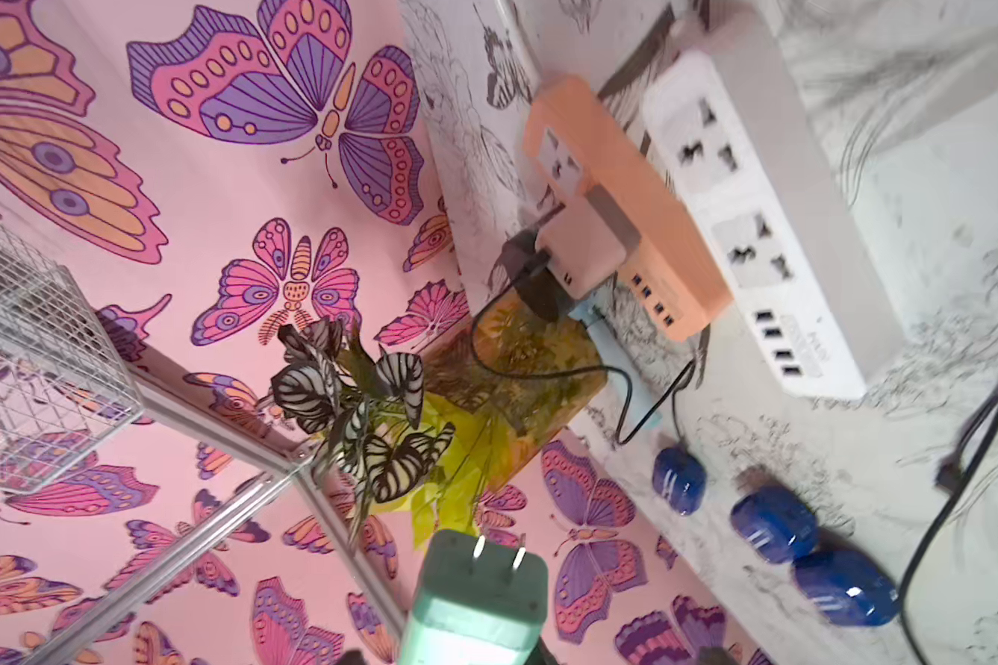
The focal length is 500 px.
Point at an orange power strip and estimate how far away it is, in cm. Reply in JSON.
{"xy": [580, 151], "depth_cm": 28.6}
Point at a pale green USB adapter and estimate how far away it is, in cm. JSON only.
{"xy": [481, 595], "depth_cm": 15.6}
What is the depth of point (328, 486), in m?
0.880
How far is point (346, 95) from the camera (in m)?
0.490
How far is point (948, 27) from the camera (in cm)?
15.2
